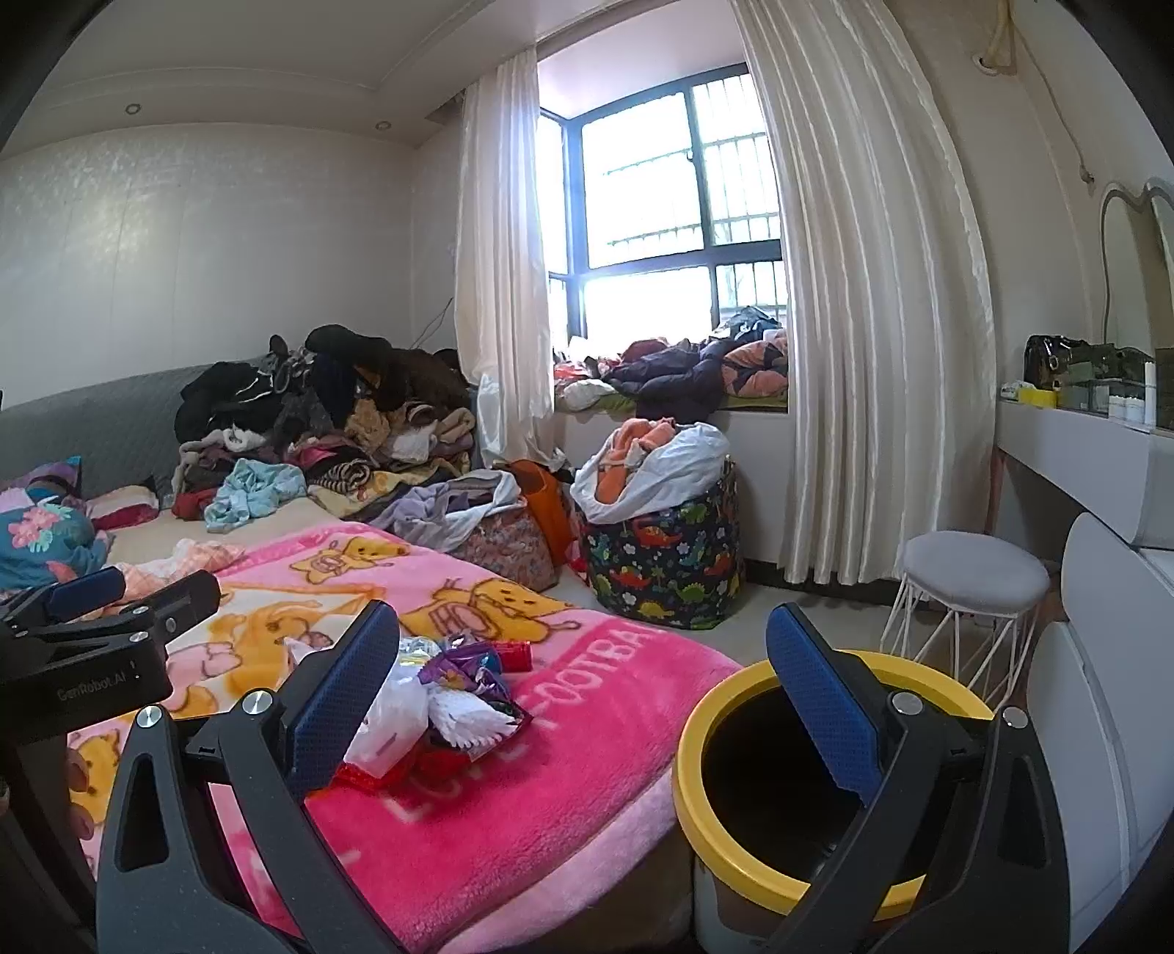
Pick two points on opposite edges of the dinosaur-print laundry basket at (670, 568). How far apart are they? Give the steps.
Physical size ~ 49.9 cm
Edges: (583, 555), (739, 542)
Size in the image = sqrt((739 - 583)**2 + (555 - 542)**2) = 157 px
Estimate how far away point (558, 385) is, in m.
1.958
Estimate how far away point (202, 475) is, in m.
1.153
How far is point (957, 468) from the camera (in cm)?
93.7
